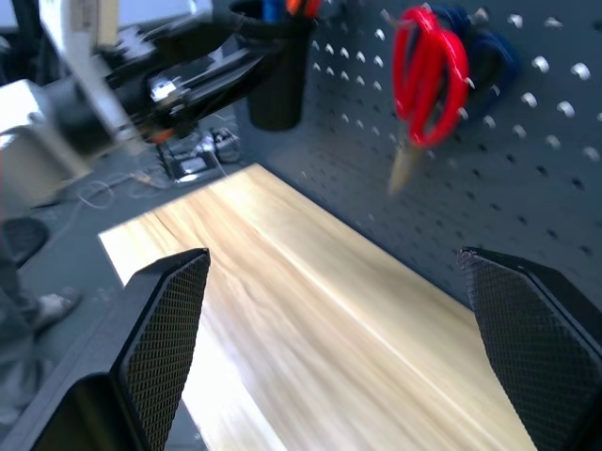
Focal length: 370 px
Question: What's the z-distance of the spot at pixel <398, 423> from the camera? Report lengths in centimeters.
Answer: Measured from the camera, the spot at pixel <398, 423> is 32.0 cm away.

Question: How far from the camera would you say the spot at pixel <465, 437> is? Report lengths in centimeters.
Answer: In this image, the depth of the spot at pixel <465, 437> is roughly 30.5 cm.

Question: What's the camera depth reading for the spot at pixel <253, 70>? Report lengths in centimeters.
Answer: The spot at pixel <253, 70> lies at roughly 25.1 cm from the camera.

Question: Tell me how far into the scene the spot at pixel <550, 273> sits, measured from the camera. Report lengths in centimeters.
Answer: The picture puts the spot at pixel <550, 273> at a depth of 7.7 cm.

